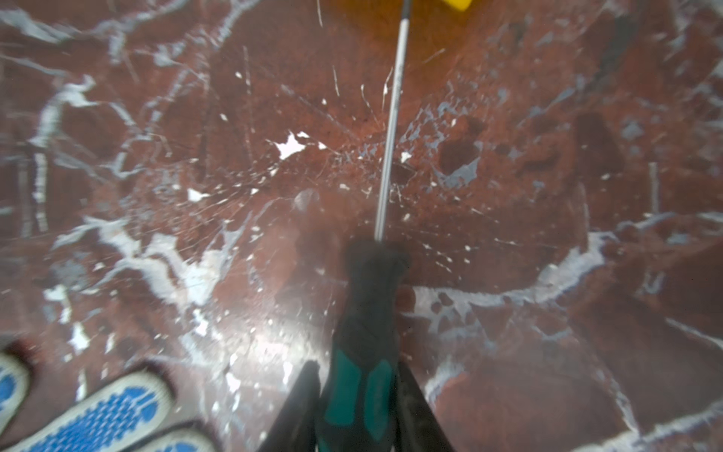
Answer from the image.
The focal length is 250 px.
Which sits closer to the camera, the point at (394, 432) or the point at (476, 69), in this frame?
The point at (394, 432), by the look of it.
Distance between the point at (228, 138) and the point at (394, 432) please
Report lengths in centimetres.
It's about 12.5 cm.
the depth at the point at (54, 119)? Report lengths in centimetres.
12.3 cm.
